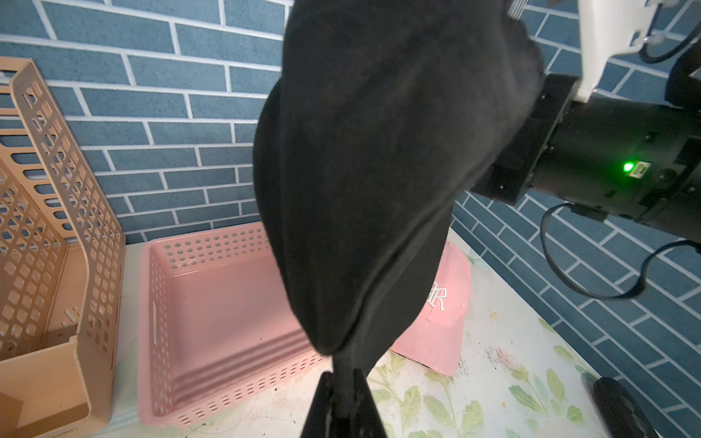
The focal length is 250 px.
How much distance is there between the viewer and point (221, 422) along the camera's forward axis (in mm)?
317

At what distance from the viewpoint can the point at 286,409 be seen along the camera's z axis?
1.113 ft

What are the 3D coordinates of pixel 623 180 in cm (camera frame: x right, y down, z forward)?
(13.9, -2.6, 12.1)

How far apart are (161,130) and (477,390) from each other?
2.157 feet

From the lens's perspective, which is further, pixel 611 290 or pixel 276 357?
pixel 611 290

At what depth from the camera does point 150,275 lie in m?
0.360

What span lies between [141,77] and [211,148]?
128mm

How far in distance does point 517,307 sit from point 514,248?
0.466 feet

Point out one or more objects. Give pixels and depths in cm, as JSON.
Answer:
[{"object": "pink basket", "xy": [212, 303], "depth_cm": 42.1}]

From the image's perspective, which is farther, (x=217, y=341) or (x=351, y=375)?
(x=217, y=341)

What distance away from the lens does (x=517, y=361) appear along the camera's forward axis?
0.470 metres

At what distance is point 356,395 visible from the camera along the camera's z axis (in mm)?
76

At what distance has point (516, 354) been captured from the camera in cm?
48.1

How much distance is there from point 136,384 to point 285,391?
0.197m

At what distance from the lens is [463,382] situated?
41.8 cm

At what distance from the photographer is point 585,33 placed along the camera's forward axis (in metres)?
0.122

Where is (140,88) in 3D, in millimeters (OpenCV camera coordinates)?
(-287, -195, 348)

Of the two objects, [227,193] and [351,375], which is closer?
[351,375]
